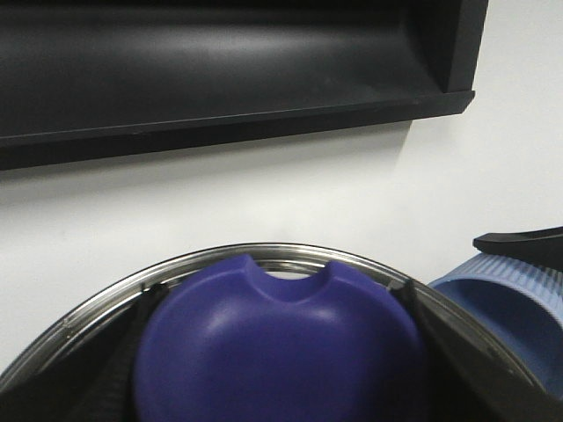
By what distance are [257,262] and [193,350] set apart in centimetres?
9.2

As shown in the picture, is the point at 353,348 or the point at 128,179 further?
the point at 128,179

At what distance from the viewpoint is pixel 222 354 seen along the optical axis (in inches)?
3.53

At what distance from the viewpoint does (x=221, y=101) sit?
1.035 feet

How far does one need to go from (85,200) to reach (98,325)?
0.687ft

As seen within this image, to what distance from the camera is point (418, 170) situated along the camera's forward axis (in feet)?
1.66

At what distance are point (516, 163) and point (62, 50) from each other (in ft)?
1.79

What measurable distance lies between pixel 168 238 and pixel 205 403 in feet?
1.06

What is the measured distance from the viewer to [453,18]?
369 mm

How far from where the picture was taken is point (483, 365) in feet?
0.24

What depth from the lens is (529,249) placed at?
0.23m

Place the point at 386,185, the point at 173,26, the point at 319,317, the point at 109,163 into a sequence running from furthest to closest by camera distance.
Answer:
the point at 386,185
the point at 109,163
the point at 173,26
the point at 319,317

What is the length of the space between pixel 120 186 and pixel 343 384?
12.10 inches

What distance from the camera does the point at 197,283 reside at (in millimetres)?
95

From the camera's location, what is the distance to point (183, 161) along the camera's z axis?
0.37 meters

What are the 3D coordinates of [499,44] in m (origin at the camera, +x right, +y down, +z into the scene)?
(0.243, -0.167, 0.490)

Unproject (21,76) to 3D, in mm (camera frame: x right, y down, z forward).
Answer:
(-158, -72, 266)

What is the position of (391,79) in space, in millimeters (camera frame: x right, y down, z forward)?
(97, -100, 383)

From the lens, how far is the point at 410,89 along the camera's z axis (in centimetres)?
38.8

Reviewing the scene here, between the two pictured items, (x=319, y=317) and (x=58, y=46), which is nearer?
(x=319, y=317)

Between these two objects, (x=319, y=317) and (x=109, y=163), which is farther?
(x=109, y=163)

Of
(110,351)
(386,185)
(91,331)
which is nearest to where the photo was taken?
(110,351)

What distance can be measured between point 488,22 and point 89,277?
47.3 centimetres
